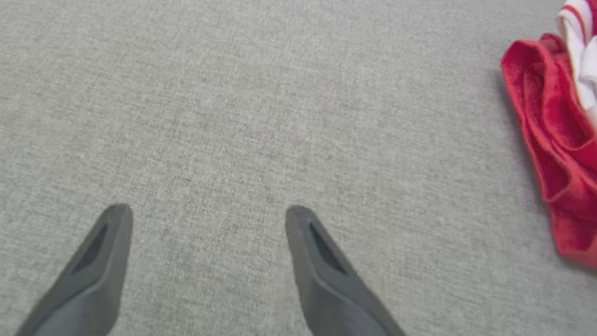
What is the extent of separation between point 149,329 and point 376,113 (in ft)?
0.438

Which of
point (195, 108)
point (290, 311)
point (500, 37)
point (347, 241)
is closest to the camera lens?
point (290, 311)

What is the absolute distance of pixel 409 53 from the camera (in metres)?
0.236

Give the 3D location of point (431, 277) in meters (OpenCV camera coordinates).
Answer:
(0.043, 0.037, 0.144)

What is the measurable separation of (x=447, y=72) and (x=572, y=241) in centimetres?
10.6

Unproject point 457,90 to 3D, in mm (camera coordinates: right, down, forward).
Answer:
(77, -38, 220)

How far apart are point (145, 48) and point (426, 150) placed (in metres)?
0.137

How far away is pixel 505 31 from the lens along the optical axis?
0.286m

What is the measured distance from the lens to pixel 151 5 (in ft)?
0.729

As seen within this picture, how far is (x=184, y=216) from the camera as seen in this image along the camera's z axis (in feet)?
0.446

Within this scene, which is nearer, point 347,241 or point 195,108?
point 347,241

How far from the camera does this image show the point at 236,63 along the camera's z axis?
198mm

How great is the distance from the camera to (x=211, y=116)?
0.555 feet

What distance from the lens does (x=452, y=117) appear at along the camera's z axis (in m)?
0.203

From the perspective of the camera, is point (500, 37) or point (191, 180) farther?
point (500, 37)

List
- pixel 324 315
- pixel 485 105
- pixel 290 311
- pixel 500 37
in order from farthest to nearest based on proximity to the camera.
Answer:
pixel 500 37
pixel 485 105
pixel 290 311
pixel 324 315

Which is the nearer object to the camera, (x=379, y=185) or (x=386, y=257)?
(x=386, y=257)

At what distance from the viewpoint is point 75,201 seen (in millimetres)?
130

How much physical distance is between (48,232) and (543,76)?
225mm

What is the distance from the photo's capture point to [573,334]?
14.2cm

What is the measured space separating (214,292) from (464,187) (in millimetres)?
108

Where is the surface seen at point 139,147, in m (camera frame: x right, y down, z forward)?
(-0.061, -0.008, 0.150)

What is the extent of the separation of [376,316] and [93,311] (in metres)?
0.054
